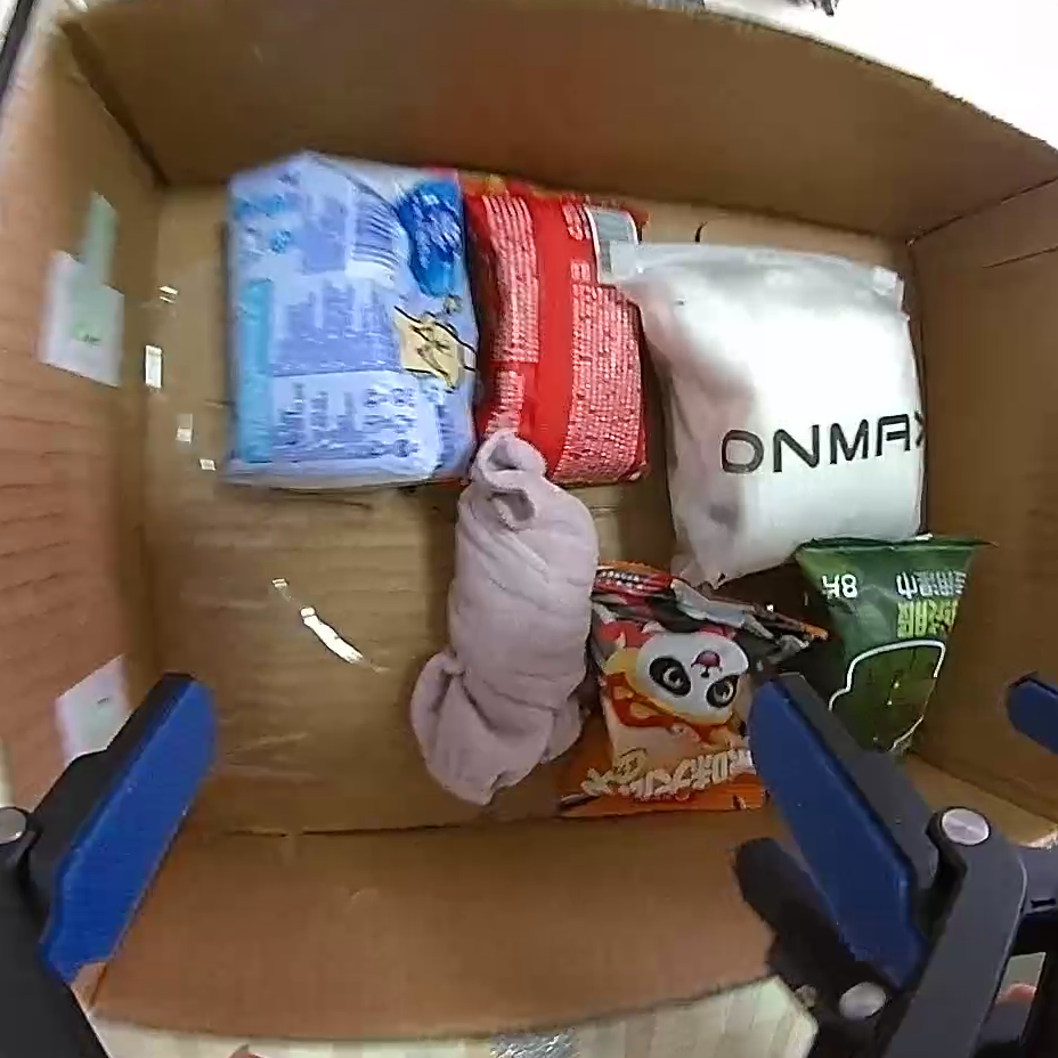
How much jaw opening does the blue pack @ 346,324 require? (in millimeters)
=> Best guess: 84 millimeters.
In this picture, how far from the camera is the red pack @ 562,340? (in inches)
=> 9.4 inches.
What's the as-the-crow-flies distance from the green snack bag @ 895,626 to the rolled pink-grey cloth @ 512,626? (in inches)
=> My estimate is 5.6 inches.
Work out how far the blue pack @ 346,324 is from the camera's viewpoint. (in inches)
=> 8.4 inches.
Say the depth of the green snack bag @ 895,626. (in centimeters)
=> The camera is 21.7 centimeters from the green snack bag @ 895,626.
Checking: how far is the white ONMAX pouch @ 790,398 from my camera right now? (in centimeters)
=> That's 22.8 centimeters.
